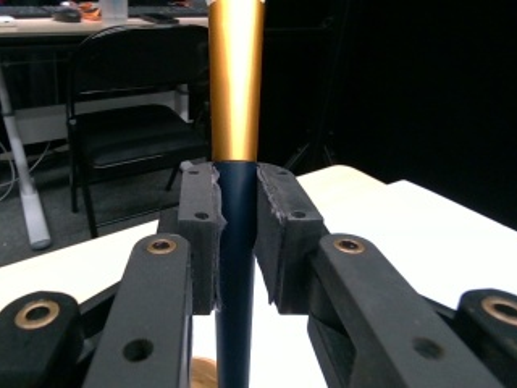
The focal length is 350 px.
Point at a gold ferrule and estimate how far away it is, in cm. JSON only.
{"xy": [226, 25], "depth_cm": 8.5}
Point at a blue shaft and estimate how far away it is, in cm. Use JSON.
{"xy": [236, 172], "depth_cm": 9.1}
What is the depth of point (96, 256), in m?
0.357
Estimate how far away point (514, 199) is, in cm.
76.1
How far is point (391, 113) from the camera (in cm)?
104.1
